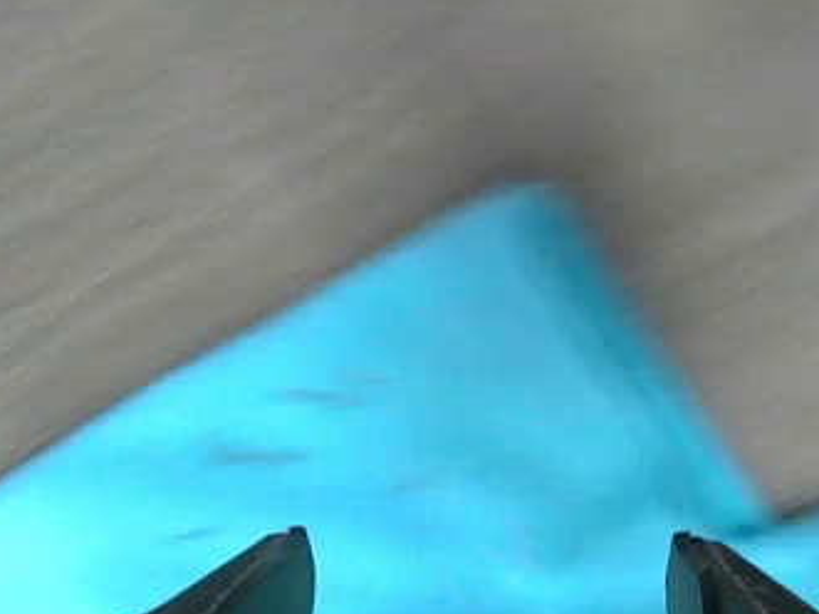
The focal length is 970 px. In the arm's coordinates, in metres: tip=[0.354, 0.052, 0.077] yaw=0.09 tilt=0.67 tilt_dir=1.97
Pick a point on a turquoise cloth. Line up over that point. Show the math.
Turquoise cloth: pixel (491, 456)
Where the gripper would land: (562, 463)
Gap right in the image: about -0.015 m
Gap up in the image: about 0.000 m
Image right, in the arm's axes = (cos(yaw), sin(yaw)) = (cos(0.09), sin(0.09)) = (0.996, 0.090)
Image up, in the arm's axes = (-sin(yaw), cos(yaw)) = (-0.090, 0.996)
Move = gap right * image right + gap up * image up = -0.015 * (0.996, 0.090) + 0.000 * (-0.090, 0.996) = (-0.015, -0.001) m
Goal = tip + move = (0.354, 0.052) + (-0.015, -0.001) = (0.339, 0.051) m
Distance to move = sqrt((-0.015)^2 + (-0.001)^2) = 0.015 m
Lined up already (within 0.02 m)? 0.015 < 0.02, so yes
